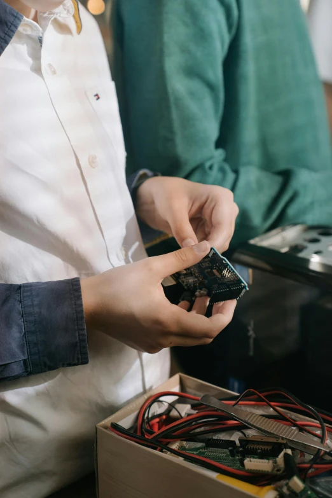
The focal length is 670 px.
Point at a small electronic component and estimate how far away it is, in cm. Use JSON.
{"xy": [212, 278], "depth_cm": 67.3}
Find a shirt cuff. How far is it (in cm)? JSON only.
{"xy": [54, 325], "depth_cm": 61.0}
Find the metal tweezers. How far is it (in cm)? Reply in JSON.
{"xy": [268, 426], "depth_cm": 61.8}
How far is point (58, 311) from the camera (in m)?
0.611
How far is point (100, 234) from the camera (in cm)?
70.0
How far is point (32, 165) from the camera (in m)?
0.641
